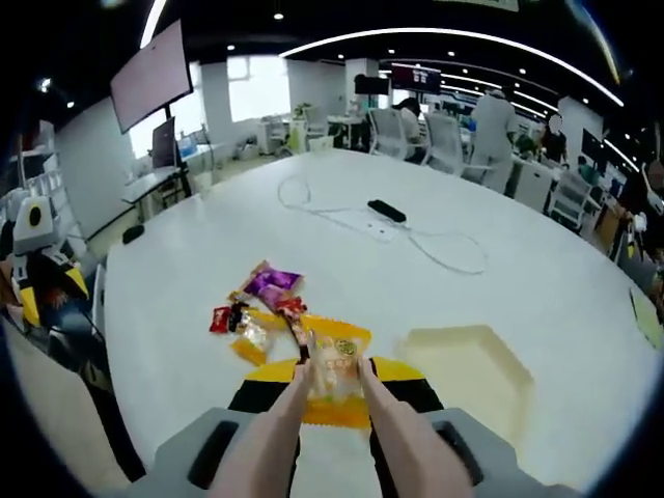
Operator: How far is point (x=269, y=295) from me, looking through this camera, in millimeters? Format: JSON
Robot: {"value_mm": 307}
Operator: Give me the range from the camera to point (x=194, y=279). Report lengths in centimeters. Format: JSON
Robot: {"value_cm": 36}
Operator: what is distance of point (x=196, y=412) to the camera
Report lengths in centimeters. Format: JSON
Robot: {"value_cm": 18}
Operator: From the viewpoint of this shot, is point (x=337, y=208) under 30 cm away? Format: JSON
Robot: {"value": false}
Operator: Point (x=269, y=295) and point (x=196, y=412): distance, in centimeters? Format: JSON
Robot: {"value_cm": 20}
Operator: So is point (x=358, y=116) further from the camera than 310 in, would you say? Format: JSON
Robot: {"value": false}
